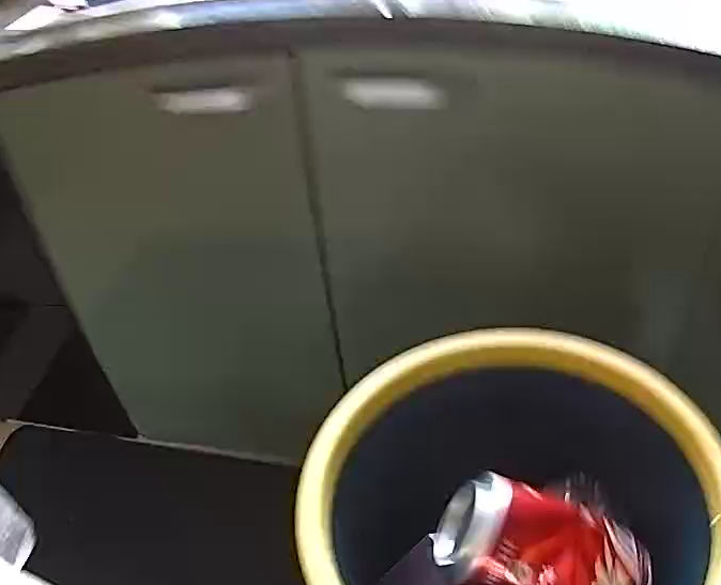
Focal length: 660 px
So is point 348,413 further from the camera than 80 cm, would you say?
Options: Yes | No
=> No
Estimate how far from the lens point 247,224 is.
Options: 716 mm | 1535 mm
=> 716 mm
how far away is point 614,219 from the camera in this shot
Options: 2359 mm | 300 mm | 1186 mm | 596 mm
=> 596 mm
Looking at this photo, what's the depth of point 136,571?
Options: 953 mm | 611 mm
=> 953 mm
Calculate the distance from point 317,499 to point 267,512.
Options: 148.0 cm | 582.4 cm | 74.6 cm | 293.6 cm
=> 74.6 cm
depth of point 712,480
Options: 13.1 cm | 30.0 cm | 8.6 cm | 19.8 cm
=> 30.0 cm
